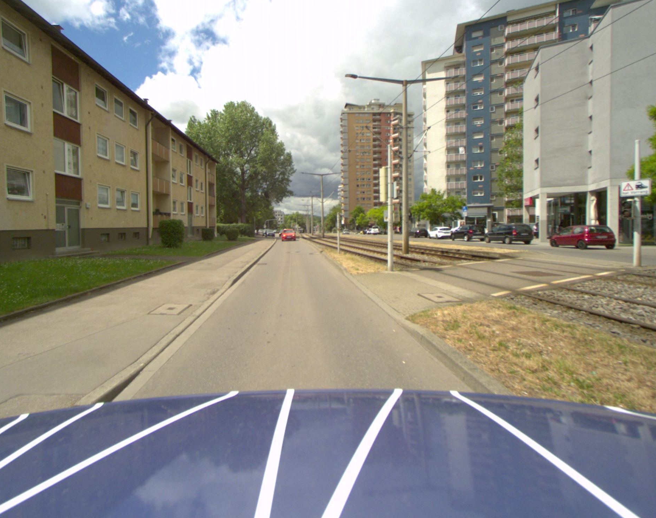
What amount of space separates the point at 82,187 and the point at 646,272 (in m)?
22.2

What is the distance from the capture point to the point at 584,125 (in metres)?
27.7

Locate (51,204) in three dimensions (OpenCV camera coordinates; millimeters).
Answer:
(-12020, -2327, 12324)

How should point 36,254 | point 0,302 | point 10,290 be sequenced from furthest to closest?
point 36,254, point 10,290, point 0,302

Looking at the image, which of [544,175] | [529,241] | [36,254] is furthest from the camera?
[544,175]

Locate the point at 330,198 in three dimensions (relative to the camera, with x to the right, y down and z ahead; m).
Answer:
(0.07, -9.21, 47.74)

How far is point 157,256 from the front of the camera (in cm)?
1536

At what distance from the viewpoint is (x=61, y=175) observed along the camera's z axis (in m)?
12.9

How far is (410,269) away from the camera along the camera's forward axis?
36.7 ft

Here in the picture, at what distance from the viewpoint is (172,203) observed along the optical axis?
81.6 ft

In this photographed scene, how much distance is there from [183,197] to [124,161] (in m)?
9.97

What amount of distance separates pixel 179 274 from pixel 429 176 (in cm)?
6503

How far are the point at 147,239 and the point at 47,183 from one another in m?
9.42

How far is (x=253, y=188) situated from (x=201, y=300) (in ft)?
137

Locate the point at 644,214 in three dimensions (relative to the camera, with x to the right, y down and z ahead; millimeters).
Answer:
(22791, -3436, 26073)

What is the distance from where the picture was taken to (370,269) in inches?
427

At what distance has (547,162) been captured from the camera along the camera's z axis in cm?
2885

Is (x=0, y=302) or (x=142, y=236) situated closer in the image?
(x=0, y=302)

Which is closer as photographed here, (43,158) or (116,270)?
(116,270)

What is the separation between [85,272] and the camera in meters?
9.17

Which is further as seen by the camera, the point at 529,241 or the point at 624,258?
the point at 529,241

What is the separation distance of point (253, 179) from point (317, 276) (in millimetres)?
41530

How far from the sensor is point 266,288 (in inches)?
352
